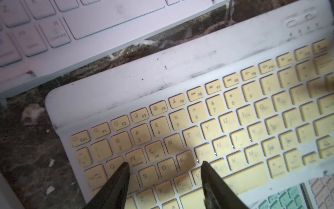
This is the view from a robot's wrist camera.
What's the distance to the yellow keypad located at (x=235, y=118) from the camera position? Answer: Approximately 10.0 cm
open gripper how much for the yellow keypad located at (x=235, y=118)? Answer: Approximately 1.4 cm
